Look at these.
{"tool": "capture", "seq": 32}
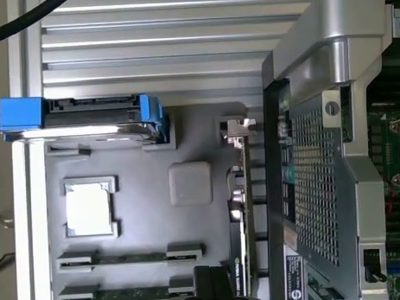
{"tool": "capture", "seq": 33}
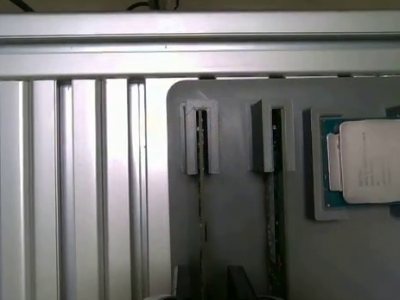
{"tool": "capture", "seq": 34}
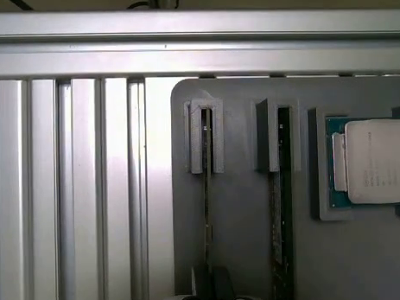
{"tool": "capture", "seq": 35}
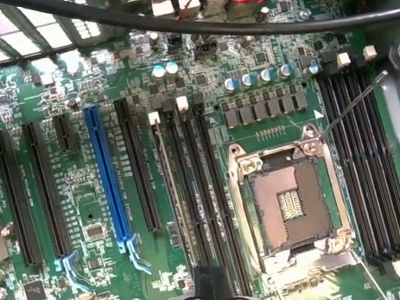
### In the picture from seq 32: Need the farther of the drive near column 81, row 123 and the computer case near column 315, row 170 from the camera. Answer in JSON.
{"result": "computer case"}

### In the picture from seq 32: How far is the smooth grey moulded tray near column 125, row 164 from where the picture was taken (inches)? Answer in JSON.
{"result_in": 14.1}

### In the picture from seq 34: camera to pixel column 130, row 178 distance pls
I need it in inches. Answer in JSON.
{"result_in": 7.4}

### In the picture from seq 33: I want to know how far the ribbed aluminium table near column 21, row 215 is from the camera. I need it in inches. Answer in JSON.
{"result_in": 7.2}

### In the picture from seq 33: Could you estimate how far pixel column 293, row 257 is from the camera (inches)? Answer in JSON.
{"result_in": 7.3}

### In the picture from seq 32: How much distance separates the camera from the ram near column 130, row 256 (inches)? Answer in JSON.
{"result_in": 14.0}

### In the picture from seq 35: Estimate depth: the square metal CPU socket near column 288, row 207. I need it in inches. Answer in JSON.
{"result_in": 9.6}

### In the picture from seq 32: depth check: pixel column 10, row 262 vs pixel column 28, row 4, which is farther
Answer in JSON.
{"result": "pixel column 10, row 262"}

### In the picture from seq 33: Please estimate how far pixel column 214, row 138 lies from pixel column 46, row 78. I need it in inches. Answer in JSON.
{"result_in": 4.0}

